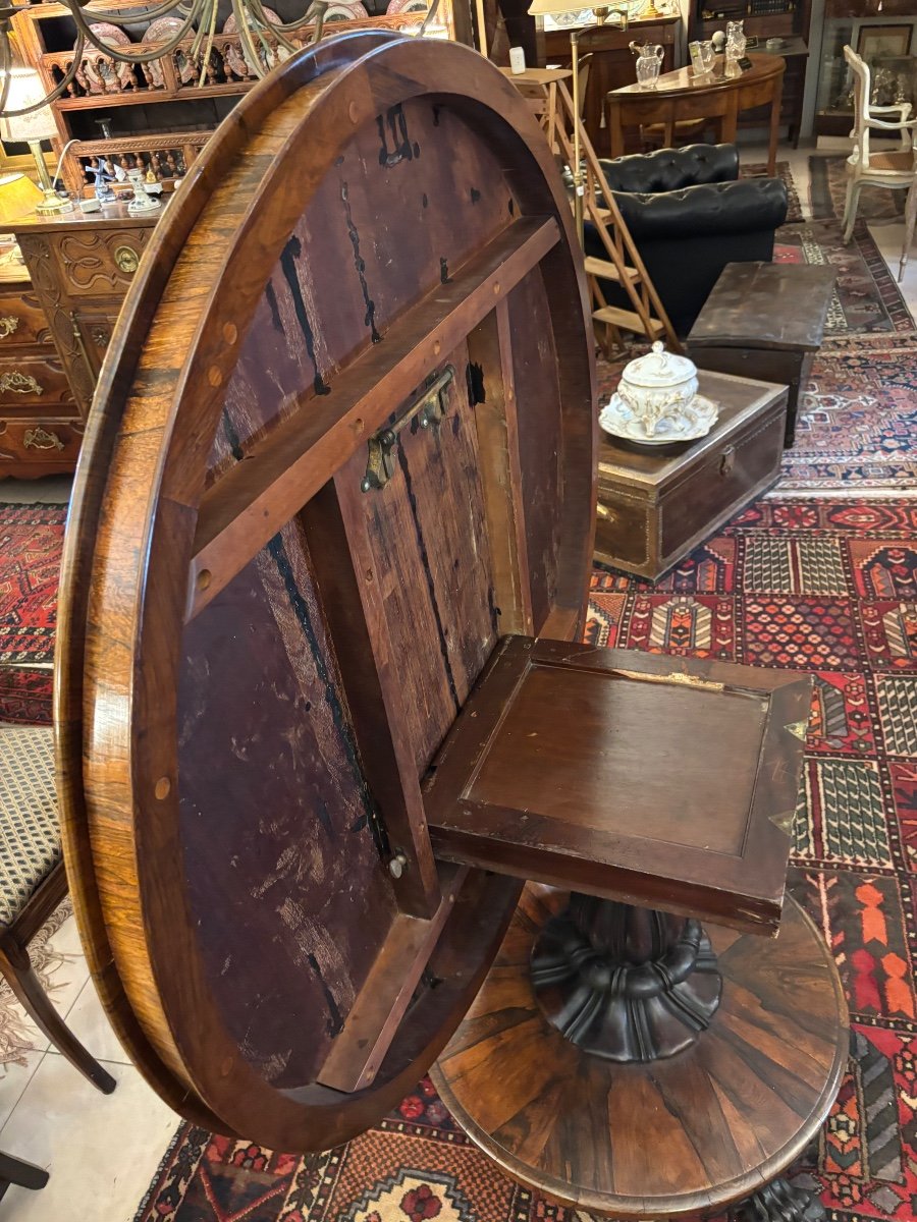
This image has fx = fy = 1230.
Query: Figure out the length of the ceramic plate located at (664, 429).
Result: I'd put the ceramic plate located at (664, 429) at 0.32 meters.
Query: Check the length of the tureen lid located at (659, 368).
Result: Roughly 0.20 meters.
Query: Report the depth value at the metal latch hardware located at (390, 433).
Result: Somewhere near 1.65 meters.
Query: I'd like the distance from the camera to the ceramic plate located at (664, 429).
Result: The camera is 3.36 meters from the ceramic plate located at (664, 429).
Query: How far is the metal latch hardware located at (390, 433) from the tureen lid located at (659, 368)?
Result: I'd say 1.85 meters.
